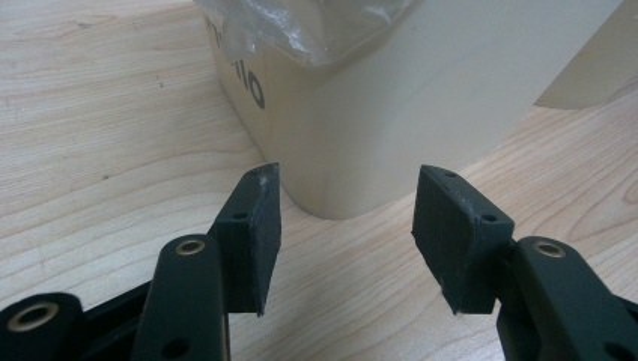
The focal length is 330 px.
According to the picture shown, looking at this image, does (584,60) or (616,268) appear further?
(584,60)

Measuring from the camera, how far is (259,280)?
0.251 feet

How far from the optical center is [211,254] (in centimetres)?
6.7

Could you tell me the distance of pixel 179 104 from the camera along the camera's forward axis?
190mm

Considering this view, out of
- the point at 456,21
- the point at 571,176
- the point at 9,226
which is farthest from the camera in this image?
the point at 571,176

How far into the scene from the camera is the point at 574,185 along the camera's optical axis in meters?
0.177

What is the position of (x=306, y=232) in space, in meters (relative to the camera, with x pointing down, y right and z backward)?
(0.023, -0.006, -0.149)

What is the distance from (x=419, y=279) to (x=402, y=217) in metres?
0.030

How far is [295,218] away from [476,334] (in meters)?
0.088

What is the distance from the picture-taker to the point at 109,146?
0.551ft

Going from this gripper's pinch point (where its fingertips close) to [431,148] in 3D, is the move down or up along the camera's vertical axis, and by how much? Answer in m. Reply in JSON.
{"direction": "up", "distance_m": 0.021}

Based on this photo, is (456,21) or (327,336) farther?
(327,336)

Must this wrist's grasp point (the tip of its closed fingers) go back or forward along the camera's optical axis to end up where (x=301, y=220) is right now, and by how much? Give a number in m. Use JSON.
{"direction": "forward", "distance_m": 0.038}

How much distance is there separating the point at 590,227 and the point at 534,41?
0.108 metres

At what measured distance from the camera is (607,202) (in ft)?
0.566

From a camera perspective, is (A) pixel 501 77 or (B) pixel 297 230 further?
(B) pixel 297 230

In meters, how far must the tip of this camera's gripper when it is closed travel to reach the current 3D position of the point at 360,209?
0.038

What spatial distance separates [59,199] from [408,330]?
6.42 inches

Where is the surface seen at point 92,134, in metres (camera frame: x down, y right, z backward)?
(-0.025, -0.120, -0.172)

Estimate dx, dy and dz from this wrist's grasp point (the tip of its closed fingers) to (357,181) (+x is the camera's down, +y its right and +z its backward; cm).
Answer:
(-0.7, 0.5, -1.3)

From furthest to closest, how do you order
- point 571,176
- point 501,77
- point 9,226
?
1. point 571,176
2. point 9,226
3. point 501,77

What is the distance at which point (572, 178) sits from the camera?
18.1cm

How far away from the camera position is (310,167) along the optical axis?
0.126 m

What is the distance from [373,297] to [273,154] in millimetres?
74

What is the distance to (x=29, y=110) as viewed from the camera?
0.178 meters

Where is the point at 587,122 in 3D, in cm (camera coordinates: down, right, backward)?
(-3.8, 17.4, -21.0)
